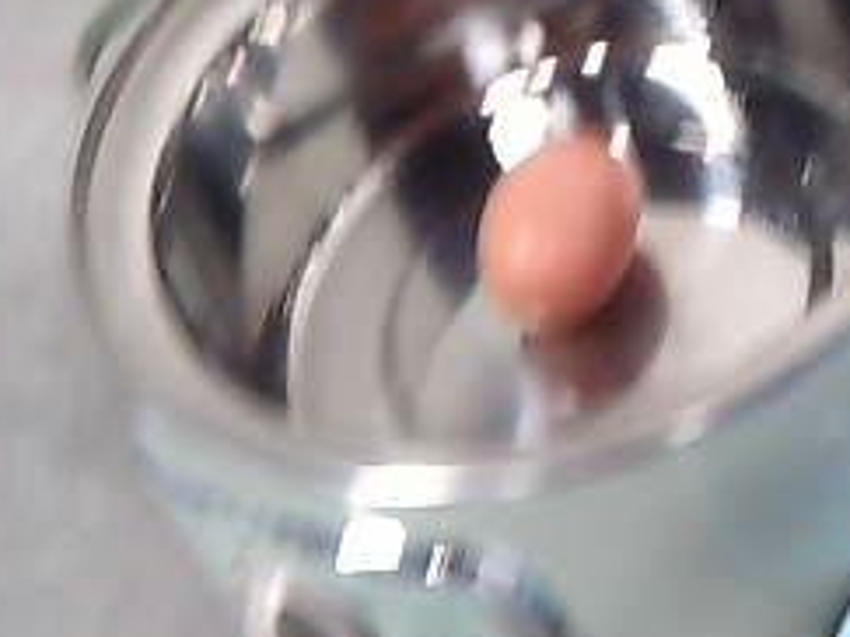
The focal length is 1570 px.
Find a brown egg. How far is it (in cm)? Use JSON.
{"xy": [561, 211], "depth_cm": 41.7}
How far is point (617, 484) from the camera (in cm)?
31.9
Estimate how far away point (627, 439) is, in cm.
31.6
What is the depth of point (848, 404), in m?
0.328
